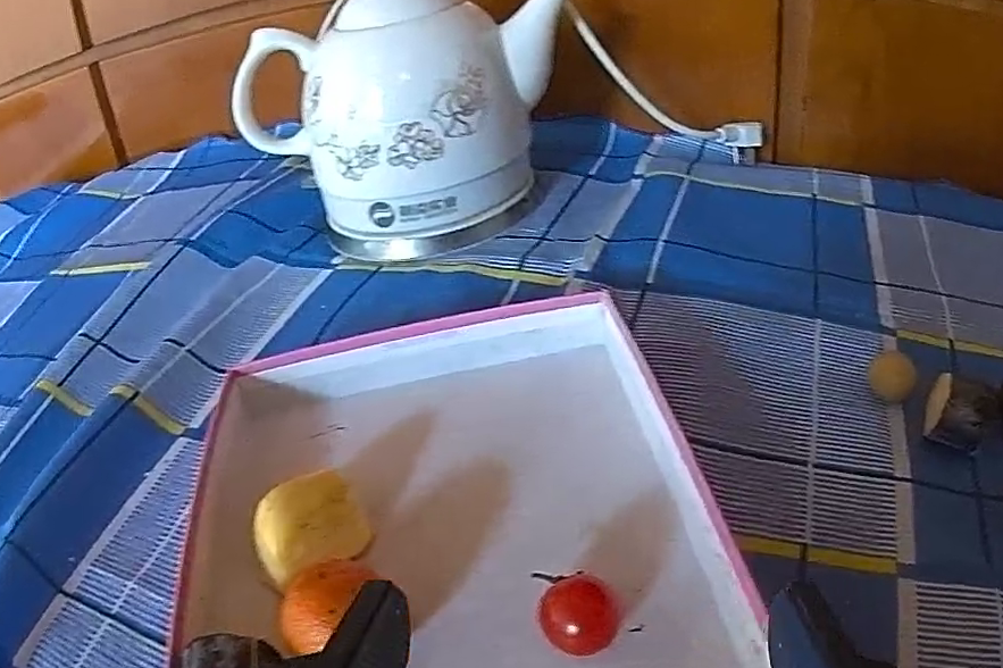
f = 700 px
1. To guide a person at the camera from the small red fruit near (x=576, y=611) to the white floral kettle, do I say go right or left?
A: left B: right
A
2. To bring the camera into contact with one of the white floral kettle or the yellow fruit near (x=310, y=519), which needs less travel?
A: the yellow fruit B: the white floral kettle
A
3. If the photo were a map with north at the top, would the white floral kettle be south of the small red fruit near (x=576, y=611)?
A: no B: yes
A
4. To stop the small red fruit near (x=576, y=611) from being pushed sideways into the white floral kettle, which side of the small red fruit near (x=576, y=611) should a stopper go on, left or right, as the camera sees it?
A: right B: left
B
5. If this scene were split into depth-ordered layers for compositing, would the layer for the white floral kettle sit above the layer for the small red fruit near (x=576, y=611)?
A: no B: yes
A
